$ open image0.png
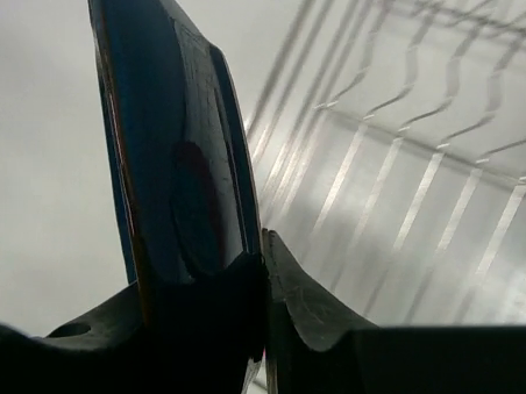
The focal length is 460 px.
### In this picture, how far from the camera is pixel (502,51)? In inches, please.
14.3

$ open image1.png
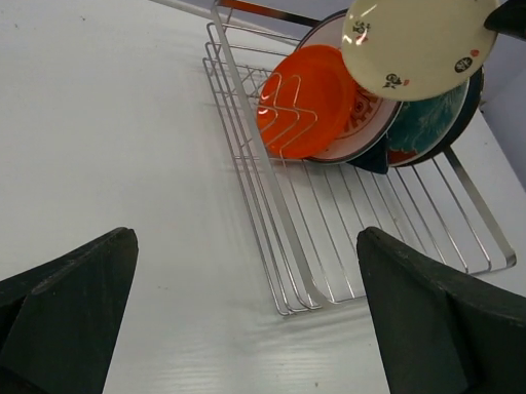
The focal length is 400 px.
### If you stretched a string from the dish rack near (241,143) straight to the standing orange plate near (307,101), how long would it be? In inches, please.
4.1

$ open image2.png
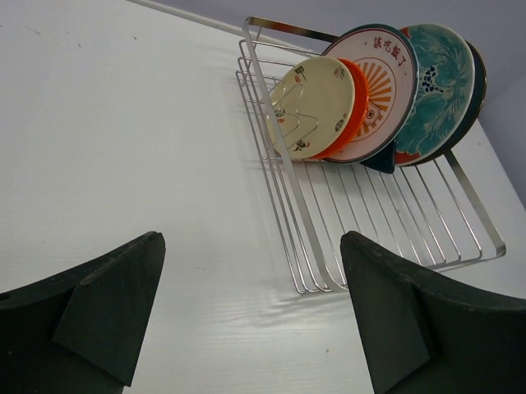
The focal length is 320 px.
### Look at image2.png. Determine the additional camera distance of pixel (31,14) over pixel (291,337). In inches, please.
2.7

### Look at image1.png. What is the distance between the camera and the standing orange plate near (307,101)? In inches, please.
20.0

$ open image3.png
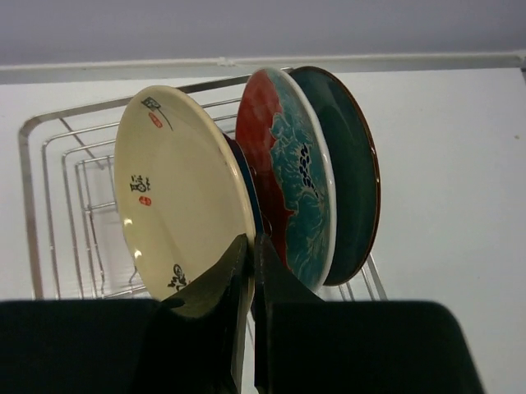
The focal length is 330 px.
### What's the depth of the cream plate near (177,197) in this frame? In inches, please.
8.2

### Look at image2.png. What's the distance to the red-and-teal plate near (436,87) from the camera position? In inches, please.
18.0

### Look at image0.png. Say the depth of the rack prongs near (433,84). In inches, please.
14.8

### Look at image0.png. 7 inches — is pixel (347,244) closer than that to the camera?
no

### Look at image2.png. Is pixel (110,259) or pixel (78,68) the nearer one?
pixel (110,259)

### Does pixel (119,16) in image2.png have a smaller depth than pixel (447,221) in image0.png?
no

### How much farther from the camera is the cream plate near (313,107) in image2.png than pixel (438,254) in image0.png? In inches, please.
4.0

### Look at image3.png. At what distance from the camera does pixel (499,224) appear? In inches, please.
18.1

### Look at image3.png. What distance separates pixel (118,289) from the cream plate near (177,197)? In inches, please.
9.6

